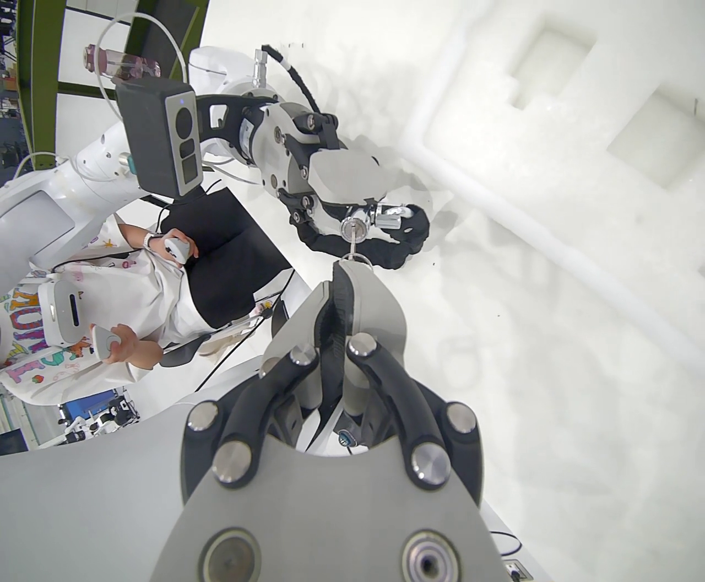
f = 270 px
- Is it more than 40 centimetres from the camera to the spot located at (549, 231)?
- No.
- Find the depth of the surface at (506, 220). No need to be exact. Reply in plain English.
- The distance between the lens and the surface at (506, 220) is 20 centimetres.
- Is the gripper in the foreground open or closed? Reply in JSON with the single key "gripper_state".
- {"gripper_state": "closed"}
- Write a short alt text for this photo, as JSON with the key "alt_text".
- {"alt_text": "Wrist-camera view of a grey robot gripper meeting a second robotic hand over a white surface, with a seated person holding white controllers at the left."}
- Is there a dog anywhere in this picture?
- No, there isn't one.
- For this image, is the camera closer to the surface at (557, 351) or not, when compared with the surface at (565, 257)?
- No.
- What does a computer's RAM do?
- It temporarily holds the data and programs the computer is currently using.
